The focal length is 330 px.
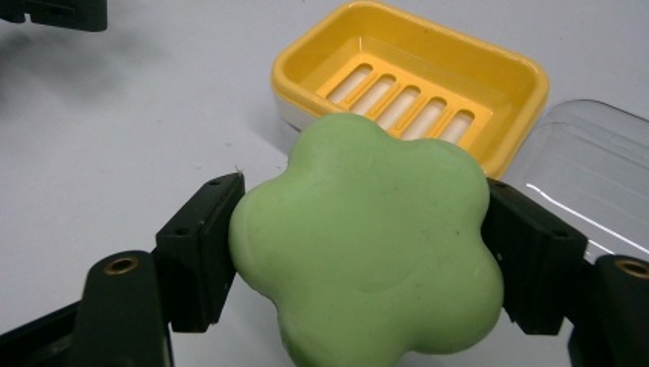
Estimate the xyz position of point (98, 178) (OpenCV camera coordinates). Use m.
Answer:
(-0.132, -0.003, 0.194)

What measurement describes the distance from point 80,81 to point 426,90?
0.793ft

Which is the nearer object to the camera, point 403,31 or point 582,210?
point 582,210

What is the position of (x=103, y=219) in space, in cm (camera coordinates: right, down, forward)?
(-11.9, 2.0, 17.9)

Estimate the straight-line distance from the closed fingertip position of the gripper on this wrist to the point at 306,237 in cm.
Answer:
5.1

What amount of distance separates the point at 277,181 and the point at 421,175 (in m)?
0.029

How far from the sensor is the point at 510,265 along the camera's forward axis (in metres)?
0.074

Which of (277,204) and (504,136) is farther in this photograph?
(504,136)

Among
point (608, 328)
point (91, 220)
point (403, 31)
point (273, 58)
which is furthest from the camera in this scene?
point (273, 58)

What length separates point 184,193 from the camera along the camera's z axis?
0.185 meters

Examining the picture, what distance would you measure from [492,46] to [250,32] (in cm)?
17.3

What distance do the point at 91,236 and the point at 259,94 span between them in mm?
128

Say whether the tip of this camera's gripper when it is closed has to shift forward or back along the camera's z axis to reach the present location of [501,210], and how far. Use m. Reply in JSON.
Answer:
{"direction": "back", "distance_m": 0.034}

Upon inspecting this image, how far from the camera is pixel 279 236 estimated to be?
63mm

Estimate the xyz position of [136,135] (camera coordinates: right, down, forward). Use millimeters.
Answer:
(-118, -30, 209)

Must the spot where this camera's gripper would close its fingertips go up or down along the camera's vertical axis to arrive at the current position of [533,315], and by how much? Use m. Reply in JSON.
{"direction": "down", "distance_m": 0.020}

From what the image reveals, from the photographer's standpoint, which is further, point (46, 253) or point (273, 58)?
point (273, 58)

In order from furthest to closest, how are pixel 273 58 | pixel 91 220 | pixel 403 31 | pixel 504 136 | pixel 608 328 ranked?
pixel 273 58 > pixel 403 31 > pixel 91 220 > pixel 504 136 > pixel 608 328

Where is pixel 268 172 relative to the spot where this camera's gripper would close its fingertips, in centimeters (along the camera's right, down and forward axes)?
(-4.0, -1.3, 7.6)

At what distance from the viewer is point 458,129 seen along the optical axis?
0.188 metres

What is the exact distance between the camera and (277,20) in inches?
10.38

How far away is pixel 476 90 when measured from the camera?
192mm

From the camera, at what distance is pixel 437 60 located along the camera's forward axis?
0.654 feet

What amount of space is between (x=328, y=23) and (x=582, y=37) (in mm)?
183

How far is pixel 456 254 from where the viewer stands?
0.062 m

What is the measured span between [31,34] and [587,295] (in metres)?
0.387

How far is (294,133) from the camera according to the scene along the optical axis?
202 mm
